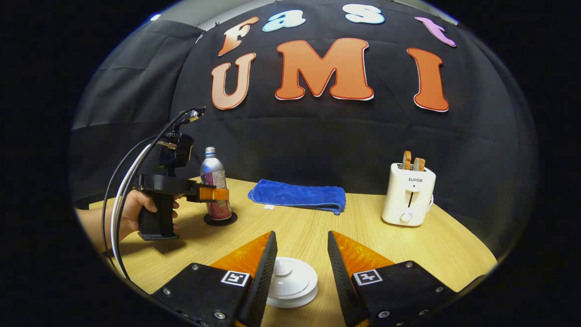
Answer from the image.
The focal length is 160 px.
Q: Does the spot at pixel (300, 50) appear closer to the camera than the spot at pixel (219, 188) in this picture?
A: Nope.
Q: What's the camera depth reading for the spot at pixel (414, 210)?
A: About 27.6 cm.
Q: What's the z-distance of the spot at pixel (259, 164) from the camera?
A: About 67.6 cm.
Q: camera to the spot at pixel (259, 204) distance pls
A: About 49.1 cm.
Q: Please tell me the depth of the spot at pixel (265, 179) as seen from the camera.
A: About 68.7 cm.
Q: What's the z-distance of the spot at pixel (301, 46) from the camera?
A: About 47.4 cm.
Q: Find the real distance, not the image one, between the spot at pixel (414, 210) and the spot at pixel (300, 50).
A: About 72.0 cm.
